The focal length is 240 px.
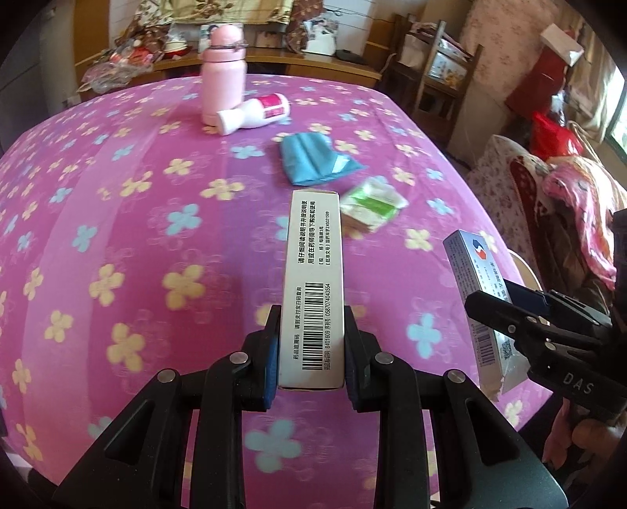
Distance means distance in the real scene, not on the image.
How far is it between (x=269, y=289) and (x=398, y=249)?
14.0cm

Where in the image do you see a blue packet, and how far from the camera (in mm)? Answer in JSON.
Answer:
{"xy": [313, 162], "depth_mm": 268}

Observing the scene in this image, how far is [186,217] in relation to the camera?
0.709ft

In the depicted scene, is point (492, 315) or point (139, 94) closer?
point (492, 315)

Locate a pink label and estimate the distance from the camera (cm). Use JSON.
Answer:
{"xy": [273, 105], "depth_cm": 31.0}

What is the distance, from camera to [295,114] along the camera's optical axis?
390 mm

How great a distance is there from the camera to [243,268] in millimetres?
198

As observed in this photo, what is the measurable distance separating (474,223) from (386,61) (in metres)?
1.59

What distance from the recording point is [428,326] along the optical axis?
0.20m

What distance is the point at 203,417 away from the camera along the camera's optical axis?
0.162 ft

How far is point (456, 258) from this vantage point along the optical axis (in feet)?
0.49

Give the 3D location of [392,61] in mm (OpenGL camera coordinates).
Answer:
(556, 1322, -1168)

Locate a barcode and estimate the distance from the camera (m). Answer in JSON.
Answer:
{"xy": [313, 329], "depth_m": 0.096}

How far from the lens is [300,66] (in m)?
1.02

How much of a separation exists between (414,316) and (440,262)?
0.08 metres

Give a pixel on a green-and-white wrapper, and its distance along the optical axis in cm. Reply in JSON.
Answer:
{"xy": [372, 206], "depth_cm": 24.4}

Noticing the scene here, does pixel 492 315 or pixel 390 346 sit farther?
pixel 390 346

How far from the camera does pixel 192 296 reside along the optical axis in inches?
6.87

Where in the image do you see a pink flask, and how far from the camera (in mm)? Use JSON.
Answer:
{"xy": [223, 86], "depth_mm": 270}

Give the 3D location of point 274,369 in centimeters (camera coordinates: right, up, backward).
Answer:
(-1.3, -4.2, -8.2)

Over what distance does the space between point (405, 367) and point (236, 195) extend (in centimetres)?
22.9

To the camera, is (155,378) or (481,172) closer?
(155,378)
